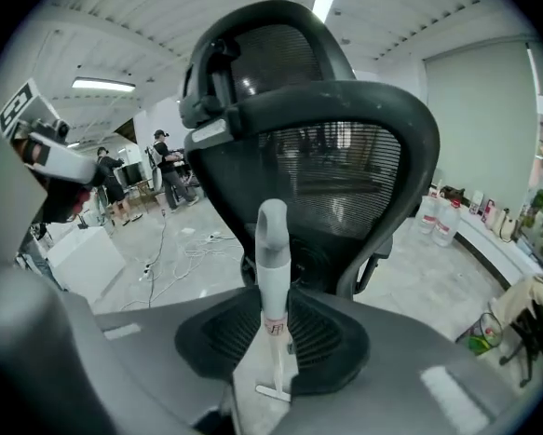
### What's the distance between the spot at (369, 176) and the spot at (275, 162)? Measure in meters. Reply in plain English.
A straight line from the spot at (369, 176) to the spot at (275, 162) would be 0.140 m long.

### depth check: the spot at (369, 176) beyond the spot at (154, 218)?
Nope

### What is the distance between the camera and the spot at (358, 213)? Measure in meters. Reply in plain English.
The range from the camera to the spot at (358, 213) is 0.187 m.

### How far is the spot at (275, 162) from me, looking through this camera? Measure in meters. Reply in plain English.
Seen from the camera, the spot at (275, 162) lies at a depth of 0.219 m.

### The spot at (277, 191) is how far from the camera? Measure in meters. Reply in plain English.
In this image, the depth of the spot at (277, 191) is roughly 0.267 m.

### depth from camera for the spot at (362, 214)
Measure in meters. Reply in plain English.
The spot at (362, 214) appears at a camera distance of 0.183 m.

